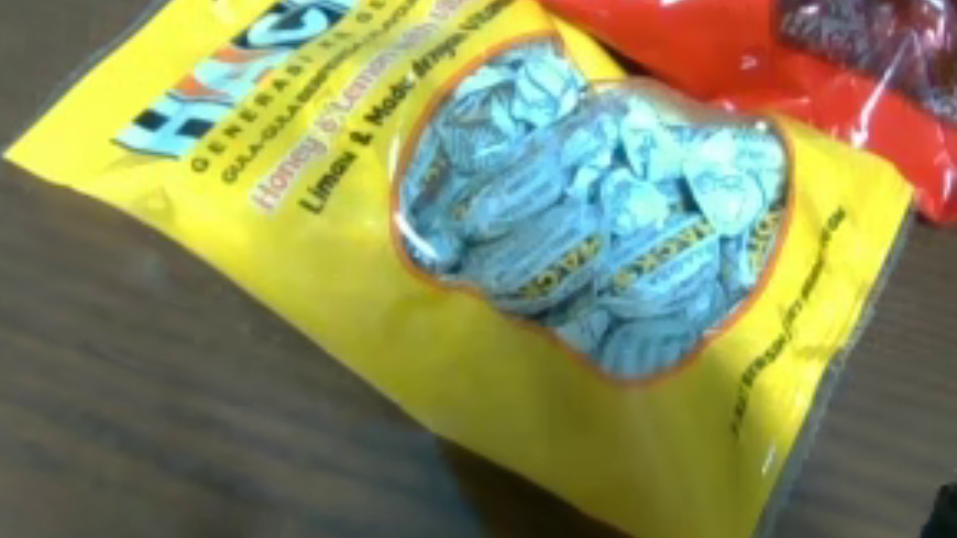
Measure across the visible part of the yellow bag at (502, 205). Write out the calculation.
Physical size ≈ 16.0 cm
Opposite edges: (159, 5), (823, 393)
Size in the image = √((823 - 159)² + (393 - 5)²) = 769 px
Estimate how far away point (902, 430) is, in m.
0.223
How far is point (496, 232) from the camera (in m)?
0.191
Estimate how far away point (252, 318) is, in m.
0.214
